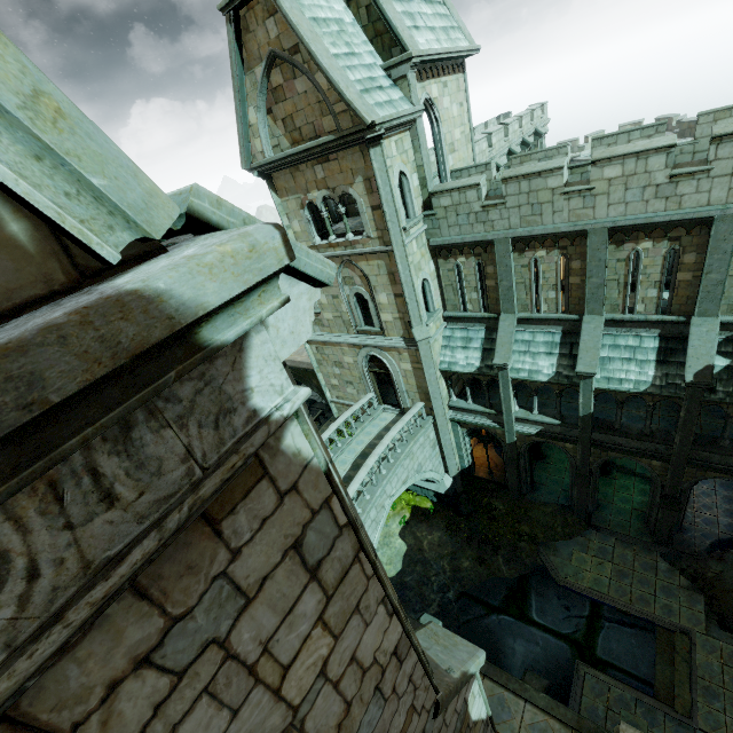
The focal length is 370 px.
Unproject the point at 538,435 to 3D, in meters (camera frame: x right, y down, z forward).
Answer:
(8.17, 3.28, 17.38)

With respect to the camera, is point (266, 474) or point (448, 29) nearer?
point (266, 474)

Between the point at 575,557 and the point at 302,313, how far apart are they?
20.9 metres

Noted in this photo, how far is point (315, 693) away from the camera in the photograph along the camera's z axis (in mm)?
2393

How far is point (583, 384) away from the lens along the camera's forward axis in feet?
47.9

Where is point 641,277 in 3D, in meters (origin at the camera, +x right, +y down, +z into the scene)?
(9.61, -3.10, 12.78)

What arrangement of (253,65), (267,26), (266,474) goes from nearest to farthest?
(266,474) → (267,26) → (253,65)

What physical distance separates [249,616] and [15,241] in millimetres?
1891

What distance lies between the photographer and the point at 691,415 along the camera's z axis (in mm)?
13039

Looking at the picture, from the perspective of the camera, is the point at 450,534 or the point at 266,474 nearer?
the point at 266,474

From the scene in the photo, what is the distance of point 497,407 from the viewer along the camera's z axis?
60.0 ft

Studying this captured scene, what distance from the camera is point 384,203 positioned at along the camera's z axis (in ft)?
44.1

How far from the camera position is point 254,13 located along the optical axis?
11.8m

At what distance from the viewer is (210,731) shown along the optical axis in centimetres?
176

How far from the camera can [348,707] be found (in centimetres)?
274

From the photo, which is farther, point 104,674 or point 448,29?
point 448,29

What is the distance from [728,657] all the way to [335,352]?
20.1 meters

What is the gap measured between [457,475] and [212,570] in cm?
2083

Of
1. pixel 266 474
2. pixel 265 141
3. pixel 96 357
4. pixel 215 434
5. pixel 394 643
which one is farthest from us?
pixel 265 141

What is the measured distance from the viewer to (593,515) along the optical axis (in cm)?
1869

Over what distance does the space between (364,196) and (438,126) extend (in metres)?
5.54

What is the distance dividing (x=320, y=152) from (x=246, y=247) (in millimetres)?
14630

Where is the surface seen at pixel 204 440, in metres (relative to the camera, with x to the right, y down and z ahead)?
(-0.58, 0.26, 1.31)
